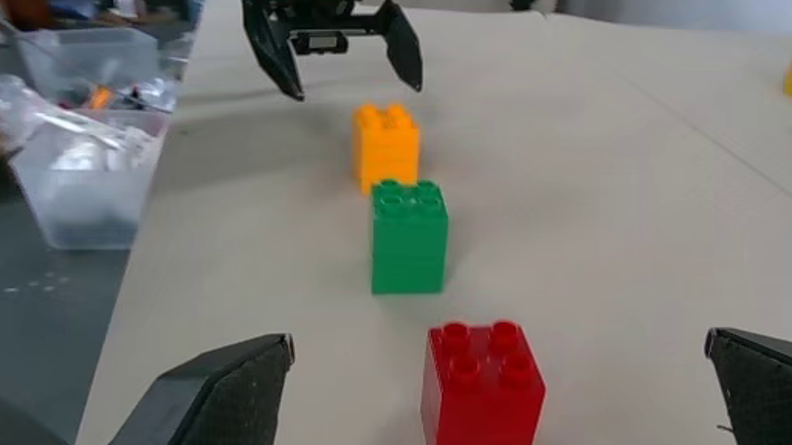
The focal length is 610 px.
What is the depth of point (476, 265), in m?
0.300
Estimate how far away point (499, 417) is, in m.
0.185
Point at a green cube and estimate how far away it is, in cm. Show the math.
Pixel: (408, 213)
Edge pixels: (410, 186), (410, 292)
Span in pixels = 292 - 186 = 106 px
Physical span ≈ 4.7 cm
Distance = focal length · physical span / span in pixels = 610 · 4.7 / 106 = 27.0 cm
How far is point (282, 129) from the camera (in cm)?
39.8
